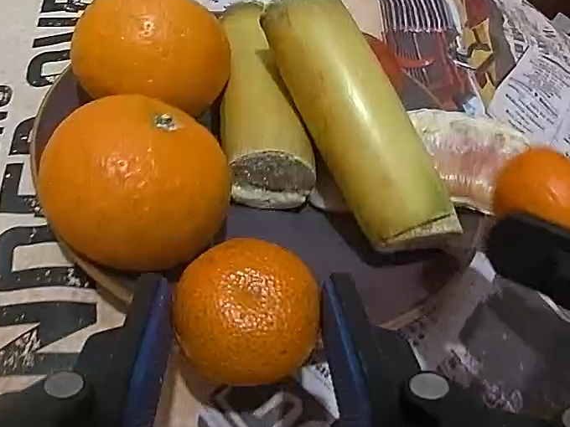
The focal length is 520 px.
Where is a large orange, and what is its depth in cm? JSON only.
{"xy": [133, 178], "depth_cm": 14.7}
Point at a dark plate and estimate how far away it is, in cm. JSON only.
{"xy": [395, 284], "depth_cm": 17.8}
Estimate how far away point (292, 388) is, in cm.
16.3
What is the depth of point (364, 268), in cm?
18.8
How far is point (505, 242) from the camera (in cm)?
11.6
